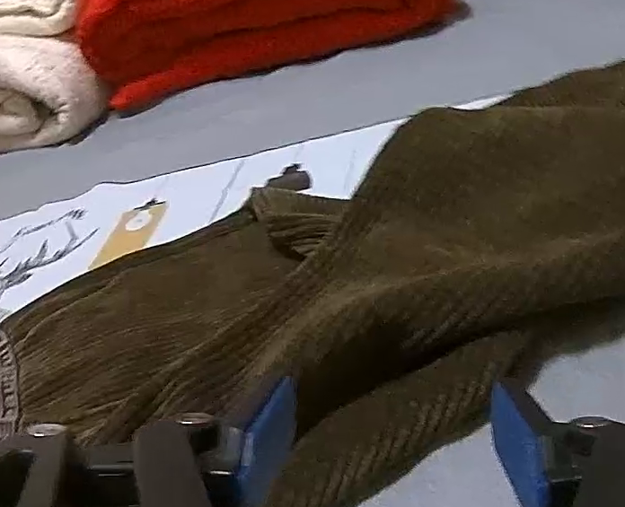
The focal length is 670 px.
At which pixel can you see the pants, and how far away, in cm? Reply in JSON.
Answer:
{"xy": [491, 206], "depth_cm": 40.9}

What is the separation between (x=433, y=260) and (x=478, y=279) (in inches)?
1.72

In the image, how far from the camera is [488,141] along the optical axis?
435 mm

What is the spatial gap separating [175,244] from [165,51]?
0.53m

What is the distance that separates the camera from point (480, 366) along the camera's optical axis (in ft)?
1.11

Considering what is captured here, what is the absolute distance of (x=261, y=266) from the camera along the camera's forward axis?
54.1 cm

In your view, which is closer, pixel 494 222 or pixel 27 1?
pixel 494 222

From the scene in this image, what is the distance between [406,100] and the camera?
2.489ft

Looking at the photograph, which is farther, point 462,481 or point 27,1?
point 27,1

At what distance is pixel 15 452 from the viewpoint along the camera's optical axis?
85 mm

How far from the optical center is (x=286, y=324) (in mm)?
388

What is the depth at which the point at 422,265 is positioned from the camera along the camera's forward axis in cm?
39.0

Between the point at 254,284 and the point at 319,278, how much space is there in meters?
0.11

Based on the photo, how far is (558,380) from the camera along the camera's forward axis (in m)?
0.34

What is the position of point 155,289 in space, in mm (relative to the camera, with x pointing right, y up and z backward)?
(-131, -30, -550)

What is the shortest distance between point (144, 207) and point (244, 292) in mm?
272

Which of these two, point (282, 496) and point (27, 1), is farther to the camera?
point (27, 1)

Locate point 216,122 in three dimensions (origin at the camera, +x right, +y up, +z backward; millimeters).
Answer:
(-133, 178, -904)
